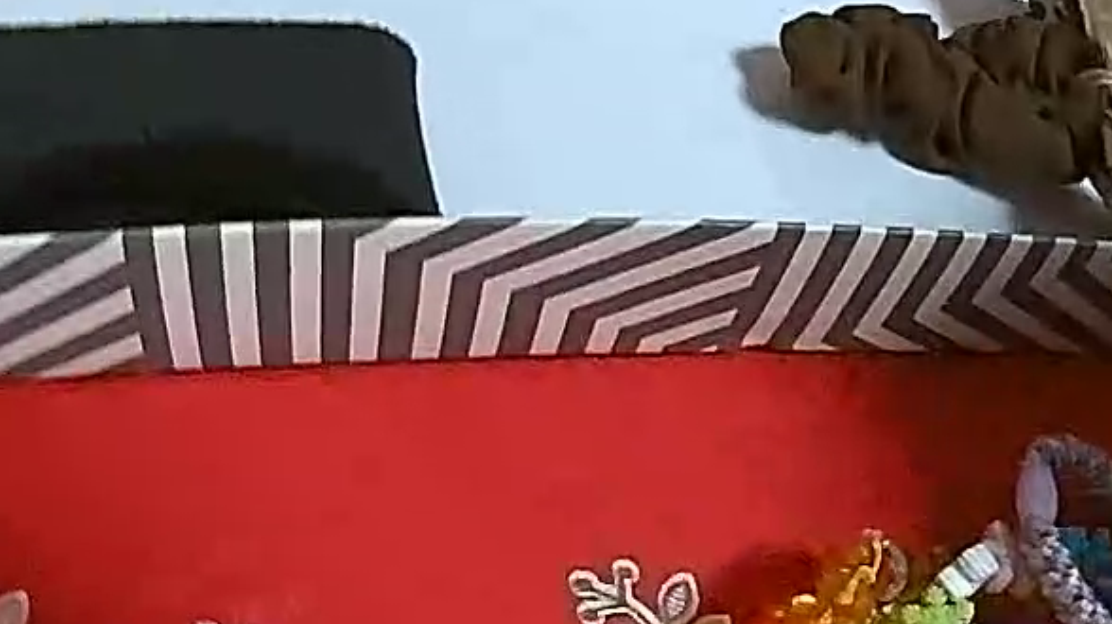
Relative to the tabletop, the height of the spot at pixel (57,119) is 3.3 centimeters.
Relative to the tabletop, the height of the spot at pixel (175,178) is 2.7 centimeters.
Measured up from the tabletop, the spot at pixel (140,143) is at 3.1 centimeters.
